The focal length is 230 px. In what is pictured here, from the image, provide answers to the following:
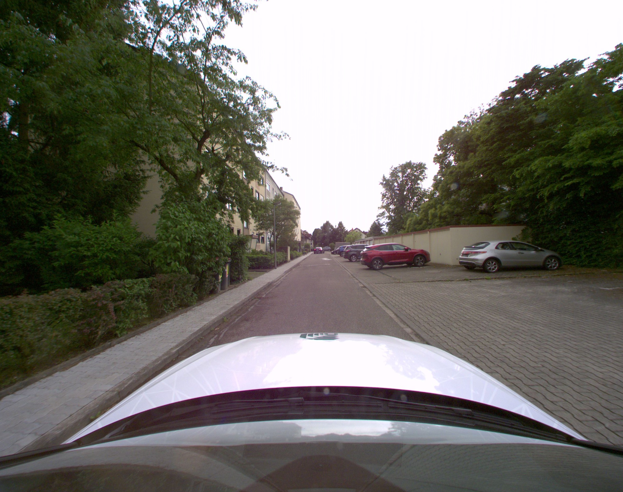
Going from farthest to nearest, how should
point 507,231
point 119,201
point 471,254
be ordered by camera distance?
1. point 507,231
2. point 471,254
3. point 119,201

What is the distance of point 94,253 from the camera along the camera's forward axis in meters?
4.28

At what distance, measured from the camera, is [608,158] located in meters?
8.50

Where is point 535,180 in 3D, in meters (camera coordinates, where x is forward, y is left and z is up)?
(11.95, -11.26, 3.25)

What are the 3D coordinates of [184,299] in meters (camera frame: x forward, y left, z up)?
(5.92, 3.33, -1.39)

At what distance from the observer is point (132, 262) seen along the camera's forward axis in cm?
528

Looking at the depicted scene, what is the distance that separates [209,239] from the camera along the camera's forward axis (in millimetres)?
6063

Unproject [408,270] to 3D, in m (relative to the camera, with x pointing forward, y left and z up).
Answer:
(12.93, -5.17, -1.40)

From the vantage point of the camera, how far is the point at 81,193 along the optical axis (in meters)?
7.55

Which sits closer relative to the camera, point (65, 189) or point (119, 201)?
point (65, 189)

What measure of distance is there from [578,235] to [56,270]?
65.2ft

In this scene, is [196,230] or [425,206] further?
[425,206]

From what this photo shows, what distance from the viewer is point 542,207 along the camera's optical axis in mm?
13075

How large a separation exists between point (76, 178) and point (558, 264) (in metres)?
19.1

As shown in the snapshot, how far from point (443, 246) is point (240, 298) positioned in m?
13.3

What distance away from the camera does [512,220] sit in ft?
46.7

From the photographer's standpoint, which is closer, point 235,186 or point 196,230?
point 196,230

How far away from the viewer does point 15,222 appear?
641 cm

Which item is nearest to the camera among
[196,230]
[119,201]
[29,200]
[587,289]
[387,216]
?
[196,230]

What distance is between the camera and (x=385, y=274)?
12.1 m

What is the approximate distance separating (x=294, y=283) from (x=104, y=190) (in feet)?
25.1

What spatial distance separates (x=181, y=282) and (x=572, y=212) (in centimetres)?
1687

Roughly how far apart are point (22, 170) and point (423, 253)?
1711cm
